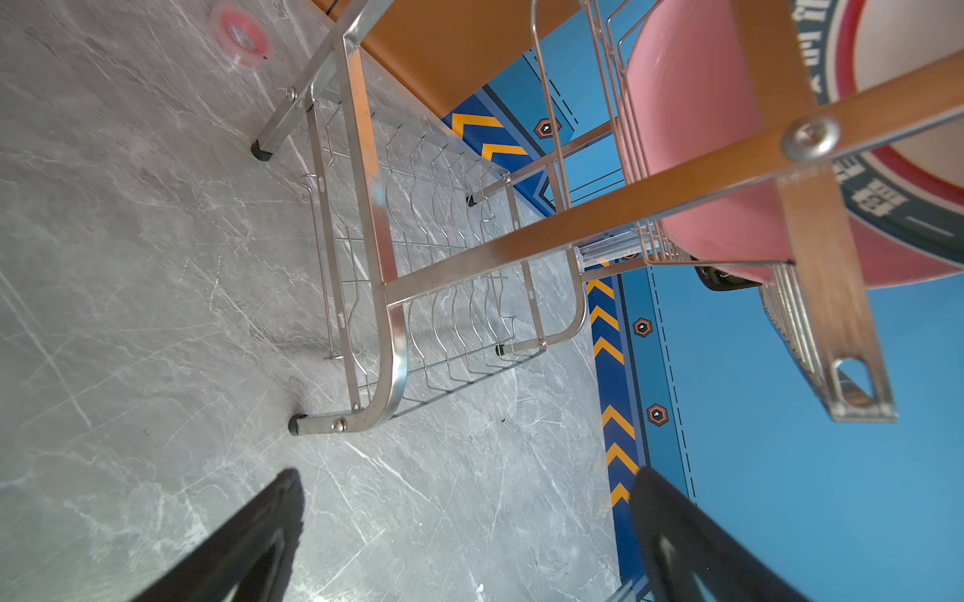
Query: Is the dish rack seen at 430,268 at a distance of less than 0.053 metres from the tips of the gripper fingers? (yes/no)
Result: No
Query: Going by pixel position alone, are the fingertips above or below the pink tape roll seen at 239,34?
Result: Below
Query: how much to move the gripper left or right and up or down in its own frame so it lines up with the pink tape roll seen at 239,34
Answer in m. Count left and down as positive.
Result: (+0.200, -0.147)
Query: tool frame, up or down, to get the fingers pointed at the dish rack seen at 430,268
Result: up
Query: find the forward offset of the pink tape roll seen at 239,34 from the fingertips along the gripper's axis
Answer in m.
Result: 0.307
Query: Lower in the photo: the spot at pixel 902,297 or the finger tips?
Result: The finger tips
